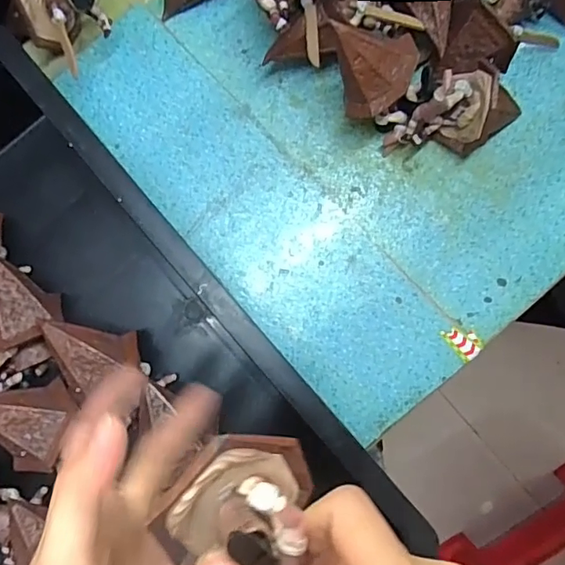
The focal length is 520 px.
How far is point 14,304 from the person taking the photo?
0.374 m

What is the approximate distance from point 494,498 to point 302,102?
3.319ft

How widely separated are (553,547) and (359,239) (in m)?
0.819

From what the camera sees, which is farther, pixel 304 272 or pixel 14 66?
pixel 304 272

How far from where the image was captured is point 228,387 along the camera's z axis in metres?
0.422

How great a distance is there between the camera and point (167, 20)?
1.414 ft

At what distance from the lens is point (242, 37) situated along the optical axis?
0.432 metres

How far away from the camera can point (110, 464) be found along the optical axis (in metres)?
0.196

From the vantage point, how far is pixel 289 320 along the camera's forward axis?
42.7 centimetres

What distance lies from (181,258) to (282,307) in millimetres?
116

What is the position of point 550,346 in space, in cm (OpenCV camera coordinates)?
(59.2, 14.1, 115.5)

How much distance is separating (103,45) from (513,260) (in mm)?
382

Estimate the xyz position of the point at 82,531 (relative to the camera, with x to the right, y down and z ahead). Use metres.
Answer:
(-0.070, 0.087, 0.182)

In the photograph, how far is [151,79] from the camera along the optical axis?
0.433 m

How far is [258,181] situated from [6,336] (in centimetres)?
22.1

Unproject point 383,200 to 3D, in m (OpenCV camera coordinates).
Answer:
(0.083, -0.067, 0.429)

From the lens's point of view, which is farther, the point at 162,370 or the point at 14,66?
the point at 162,370

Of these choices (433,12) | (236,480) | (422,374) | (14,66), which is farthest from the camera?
(422,374)

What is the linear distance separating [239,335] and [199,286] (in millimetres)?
42

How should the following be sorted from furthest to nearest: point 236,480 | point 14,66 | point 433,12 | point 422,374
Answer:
point 422,374, point 433,12, point 14,66, point 236,480

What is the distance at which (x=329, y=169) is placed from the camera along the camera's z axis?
430mm

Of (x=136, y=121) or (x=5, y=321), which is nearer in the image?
(x=5, y=321)

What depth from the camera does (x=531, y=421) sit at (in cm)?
120.1
